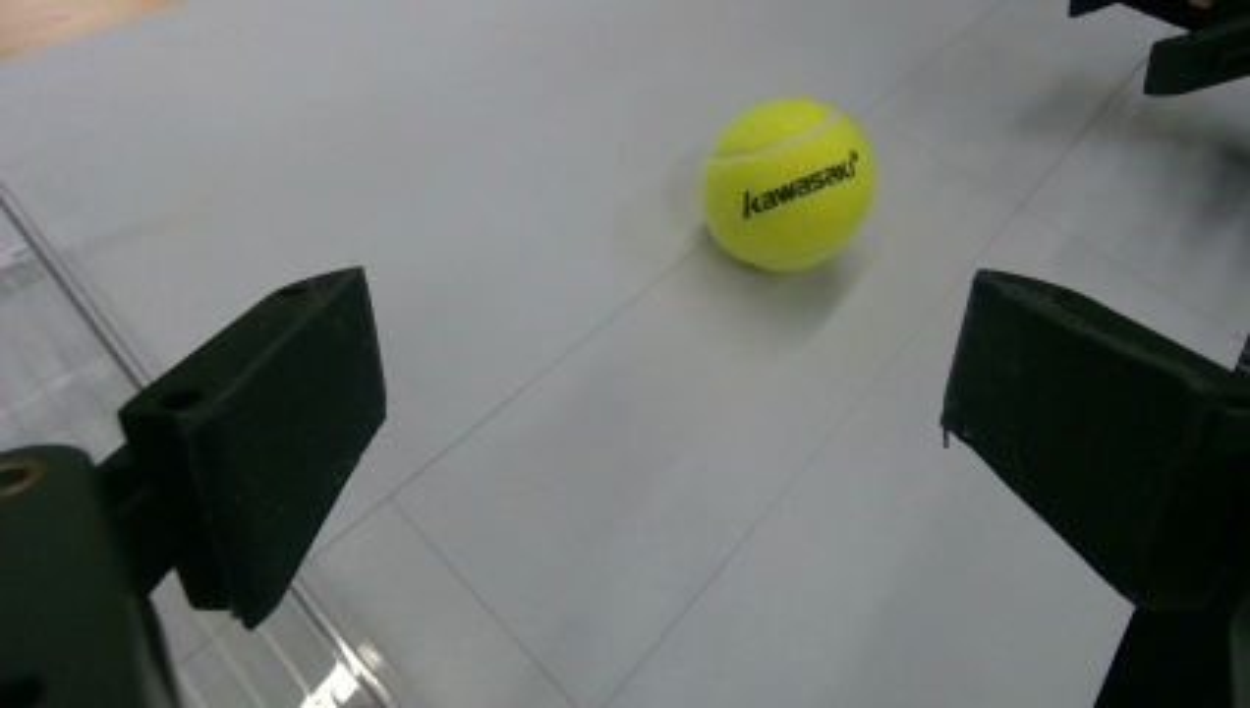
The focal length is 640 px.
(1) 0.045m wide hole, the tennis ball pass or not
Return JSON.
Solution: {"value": false}
